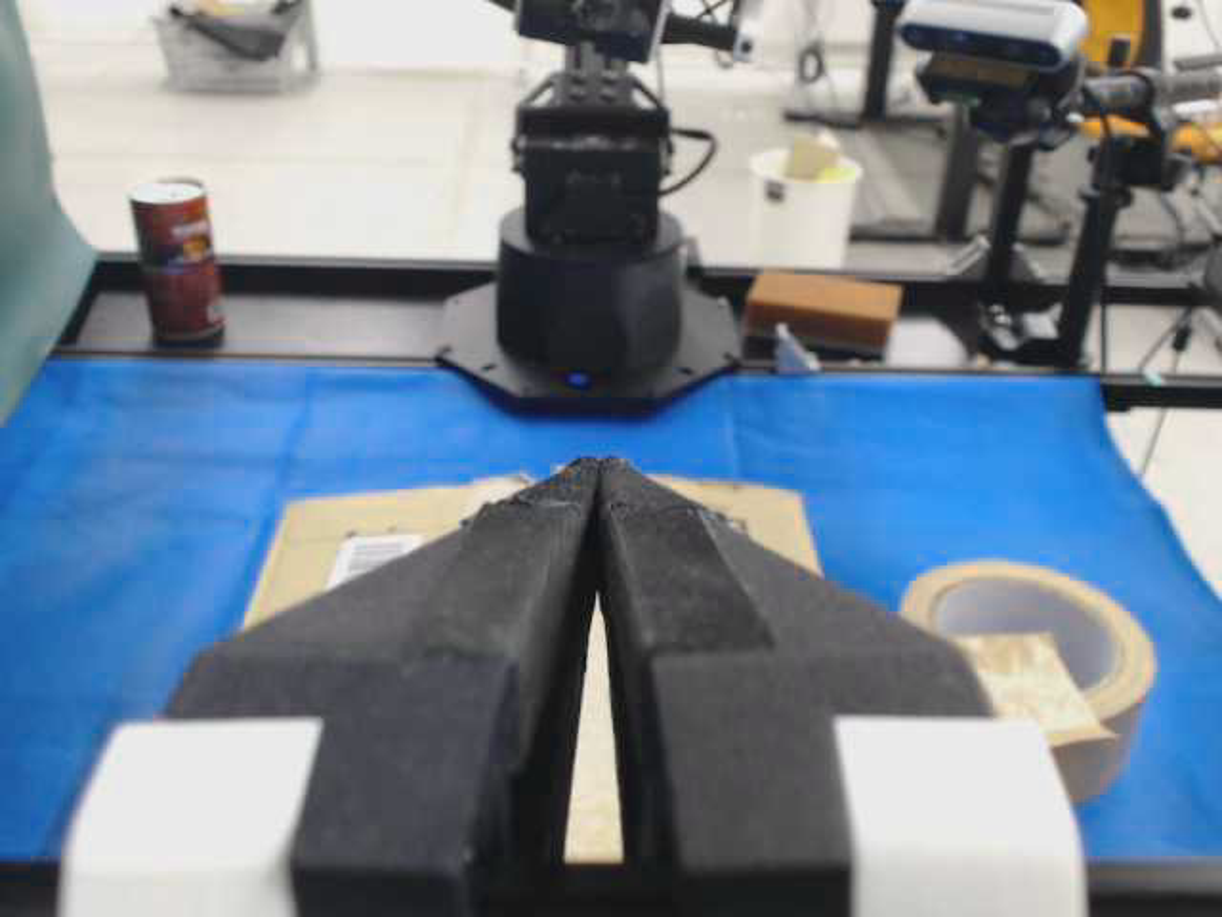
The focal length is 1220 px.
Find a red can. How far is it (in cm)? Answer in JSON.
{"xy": [176, 256], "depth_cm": 81.4}
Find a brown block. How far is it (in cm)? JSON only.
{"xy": [821, 308], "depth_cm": 81.3}
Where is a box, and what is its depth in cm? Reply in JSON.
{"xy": [382, 528], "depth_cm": 45.9}
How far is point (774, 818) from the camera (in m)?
0.063
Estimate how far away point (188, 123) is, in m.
3.479
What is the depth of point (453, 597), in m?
0.088
